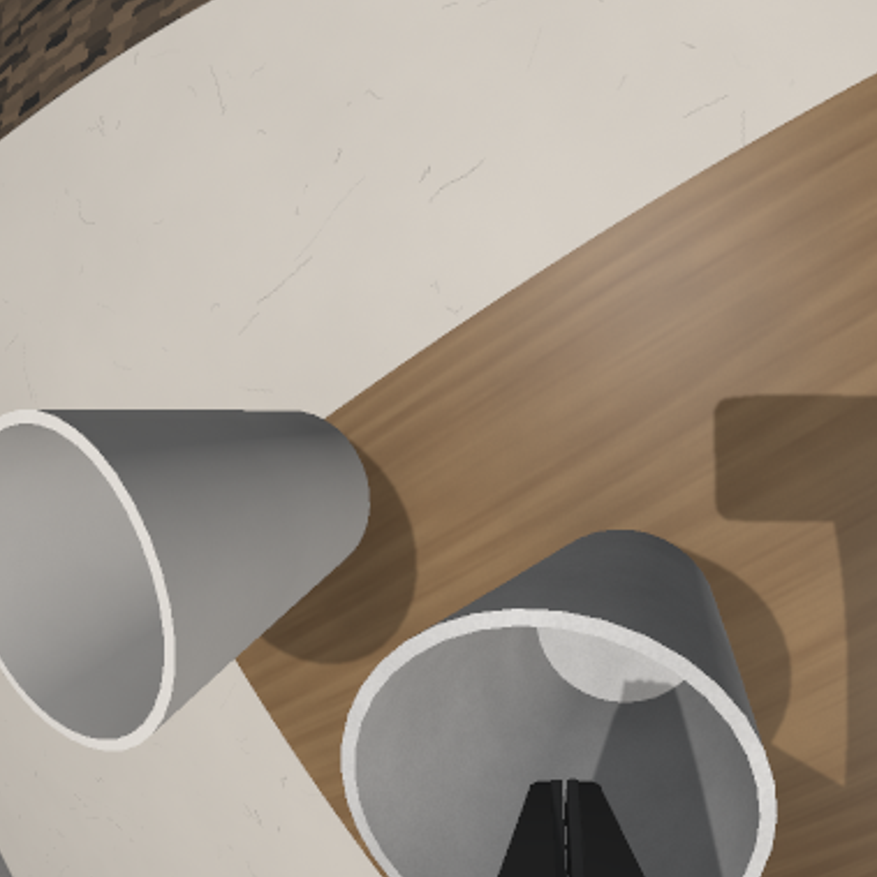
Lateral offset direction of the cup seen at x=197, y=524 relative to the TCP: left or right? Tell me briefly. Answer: Left!
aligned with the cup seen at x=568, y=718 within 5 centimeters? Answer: yes
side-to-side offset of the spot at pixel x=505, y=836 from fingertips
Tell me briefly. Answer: Should be 1.2 centimeters left.
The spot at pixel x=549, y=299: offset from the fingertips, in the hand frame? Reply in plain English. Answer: To get to the spot at pixel x=549, y=299: 0.1 centimeters left, 7.5 centimeters up and 11.2 centimeters forward.
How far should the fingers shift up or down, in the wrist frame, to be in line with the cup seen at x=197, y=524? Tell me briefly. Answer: About 4.8 centimeters up.
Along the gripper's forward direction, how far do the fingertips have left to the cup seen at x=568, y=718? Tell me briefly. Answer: The cup seen at x=568, y=718: 5.9 centimeters.
